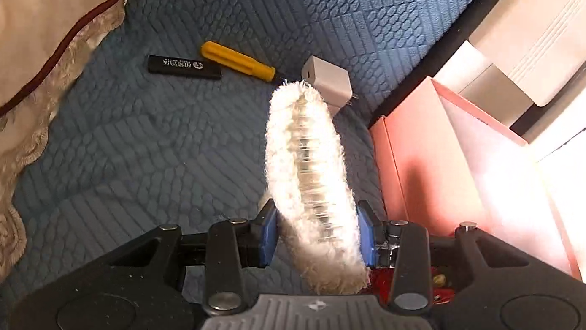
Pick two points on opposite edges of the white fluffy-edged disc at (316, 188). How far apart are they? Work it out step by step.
True size ≈ 3.4 cm
Edge pixels: (271, 198), (347, 182)
Size in the image = √((347 − 271)² + (198 − 182)²) = 78 px
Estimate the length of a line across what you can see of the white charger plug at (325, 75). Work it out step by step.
True size ≈ 7.2 cm
Edge pixels: (310, 56), (347, 103)
Size in the image = √((347 − 310)² + (103 − 56)²) = 60 px
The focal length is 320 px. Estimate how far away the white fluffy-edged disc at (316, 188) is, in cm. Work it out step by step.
Depth = focal length × true size / size in the image = 320 × 3.4 / 78 = 13.9 cm
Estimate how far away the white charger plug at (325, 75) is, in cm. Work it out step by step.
Depth = focal length × true size / size in the image = 320 × 7.2 / 60 = 38.4 cm
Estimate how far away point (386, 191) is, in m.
0.376
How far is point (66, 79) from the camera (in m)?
0.205
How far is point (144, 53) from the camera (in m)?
0.293
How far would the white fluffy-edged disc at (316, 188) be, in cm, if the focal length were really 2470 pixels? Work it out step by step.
Depth = focal length × true size / size in the image = 2470 × 3.4 / 78 = 107.7 cm
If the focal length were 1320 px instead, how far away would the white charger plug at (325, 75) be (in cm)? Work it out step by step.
Depth = focal length × true size / size in the image = 1320 × 7.2 / 60 = 158.4 cm
